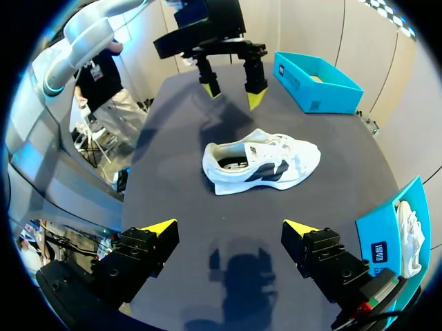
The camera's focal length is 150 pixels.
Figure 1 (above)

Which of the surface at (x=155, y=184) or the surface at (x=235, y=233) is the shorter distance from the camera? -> surface at (x=235, y=233)
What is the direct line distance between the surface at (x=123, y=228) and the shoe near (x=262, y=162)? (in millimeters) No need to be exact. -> 410
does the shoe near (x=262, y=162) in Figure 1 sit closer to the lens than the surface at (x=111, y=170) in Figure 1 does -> yes
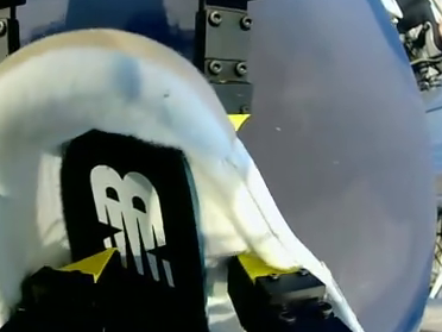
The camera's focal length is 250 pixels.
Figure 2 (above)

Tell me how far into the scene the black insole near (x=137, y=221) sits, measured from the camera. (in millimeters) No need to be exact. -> 100
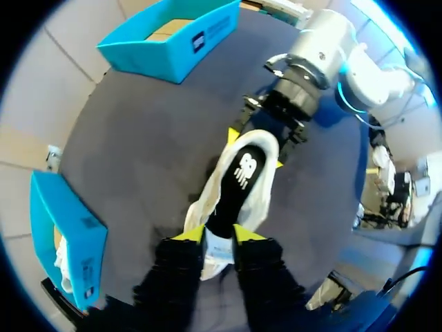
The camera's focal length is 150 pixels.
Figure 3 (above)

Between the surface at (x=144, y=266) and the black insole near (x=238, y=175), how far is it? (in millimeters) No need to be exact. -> 314
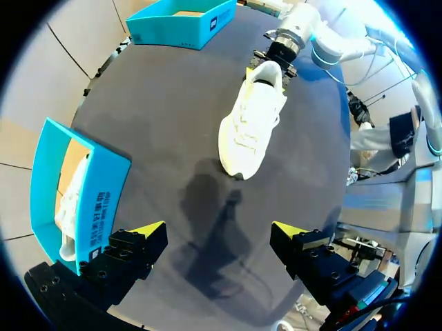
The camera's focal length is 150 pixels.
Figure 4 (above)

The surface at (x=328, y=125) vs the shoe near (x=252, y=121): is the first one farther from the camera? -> yes
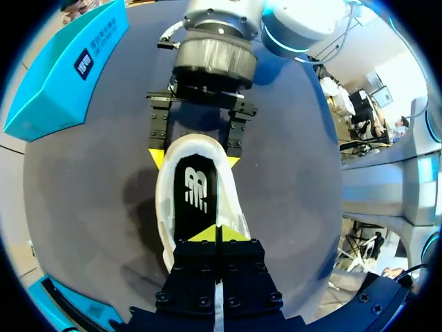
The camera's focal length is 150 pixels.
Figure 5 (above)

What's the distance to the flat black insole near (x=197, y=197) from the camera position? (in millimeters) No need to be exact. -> 188
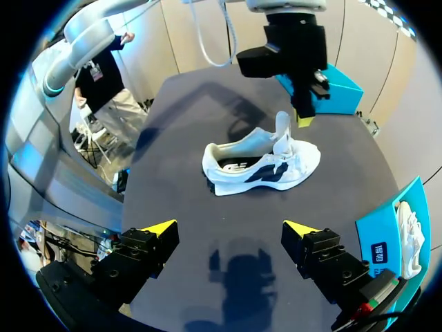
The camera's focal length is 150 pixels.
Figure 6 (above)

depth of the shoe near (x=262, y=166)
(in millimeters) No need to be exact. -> 277
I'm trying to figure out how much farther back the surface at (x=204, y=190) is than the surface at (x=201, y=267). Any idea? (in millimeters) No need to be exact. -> 92
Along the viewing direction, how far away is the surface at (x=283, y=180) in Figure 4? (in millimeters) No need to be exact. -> 343
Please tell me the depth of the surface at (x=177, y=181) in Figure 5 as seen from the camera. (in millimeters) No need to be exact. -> 185
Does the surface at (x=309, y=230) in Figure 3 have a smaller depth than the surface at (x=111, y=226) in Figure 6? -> yes
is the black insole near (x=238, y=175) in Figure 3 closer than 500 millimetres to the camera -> yes
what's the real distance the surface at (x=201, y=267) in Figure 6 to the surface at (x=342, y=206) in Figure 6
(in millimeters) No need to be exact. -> 380
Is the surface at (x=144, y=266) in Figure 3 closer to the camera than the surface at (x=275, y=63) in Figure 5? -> yes
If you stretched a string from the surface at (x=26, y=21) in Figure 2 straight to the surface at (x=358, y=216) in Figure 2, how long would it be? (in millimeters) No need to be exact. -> 309
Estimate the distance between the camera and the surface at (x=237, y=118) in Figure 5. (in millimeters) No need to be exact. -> 168
